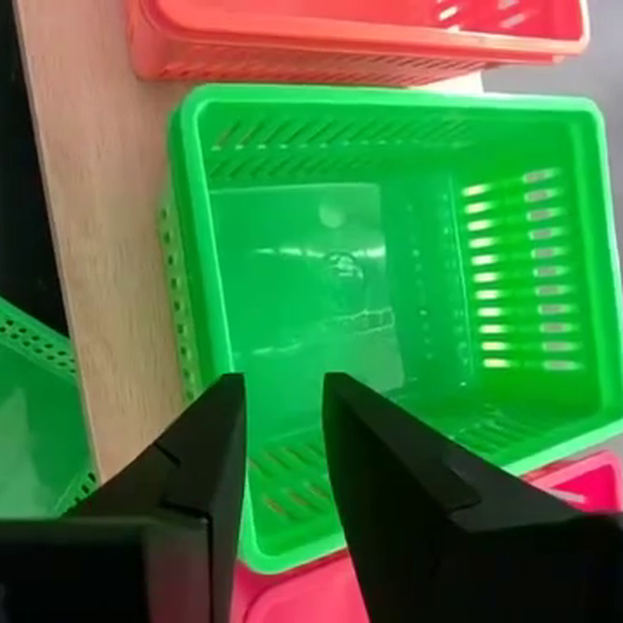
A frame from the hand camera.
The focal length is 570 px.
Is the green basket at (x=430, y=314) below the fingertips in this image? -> No.
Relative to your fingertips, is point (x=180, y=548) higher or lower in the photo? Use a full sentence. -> Point (x=180, y=548) is lower in the photo.
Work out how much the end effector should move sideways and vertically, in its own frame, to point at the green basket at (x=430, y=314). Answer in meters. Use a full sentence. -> In the gripper's own frame, pointing the fingers straight at the green basket at (x=430, y=314) calls for a shift of 0.065 m to the right and 0.030 m down.
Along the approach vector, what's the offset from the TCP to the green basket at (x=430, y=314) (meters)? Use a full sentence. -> In the gripper's forward direction, the gap from the tips to the green basket at (x=430, y=314) measures 0.126 m.
